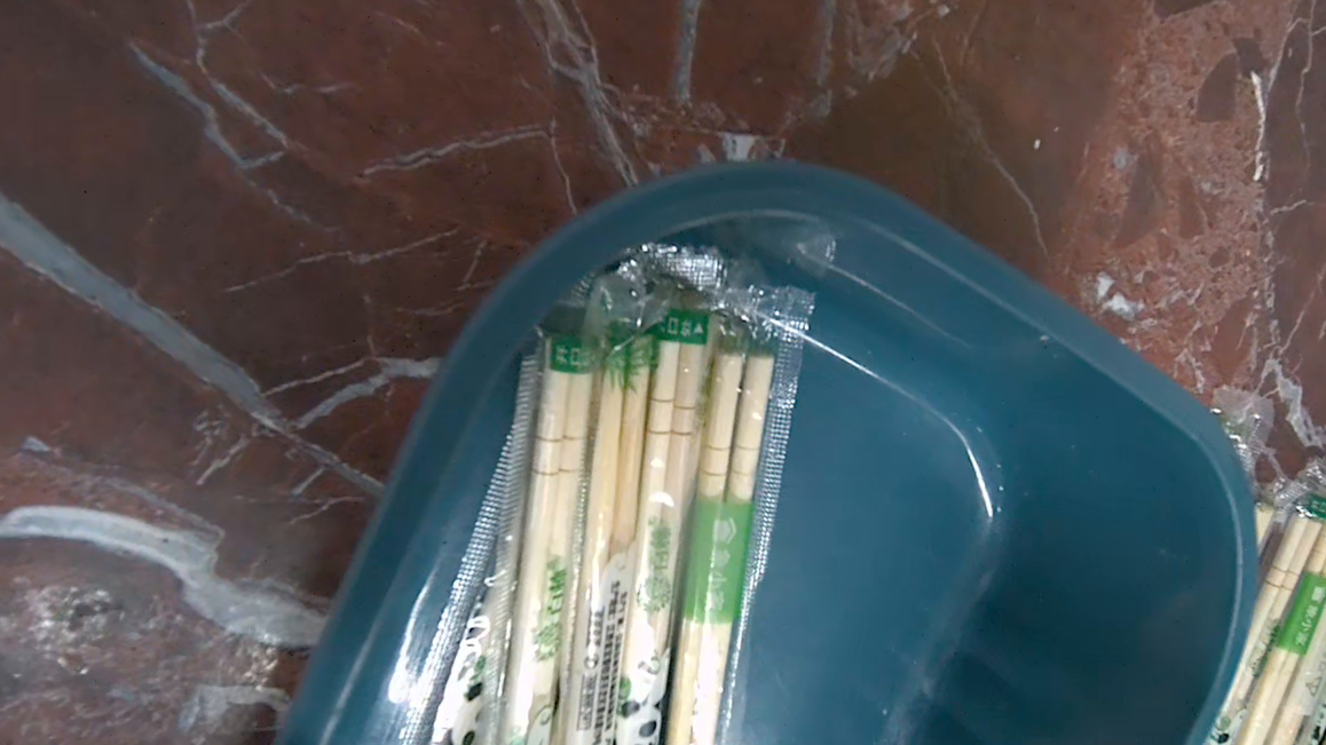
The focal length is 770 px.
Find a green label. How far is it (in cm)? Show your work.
Location: (720, 518)
Endpoints: (709, 621), (725, 501)
Apparent size = √((725 − 709)² + (621 − 501)²) = 121 px
True size ≈ 2.6 cm
Depth = focal length × true size / apparent size = 770 × 2.6 / 121 = 16.5 cm
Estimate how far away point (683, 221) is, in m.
0.10
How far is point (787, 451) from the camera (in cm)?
18.0
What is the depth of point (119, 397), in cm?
13.4
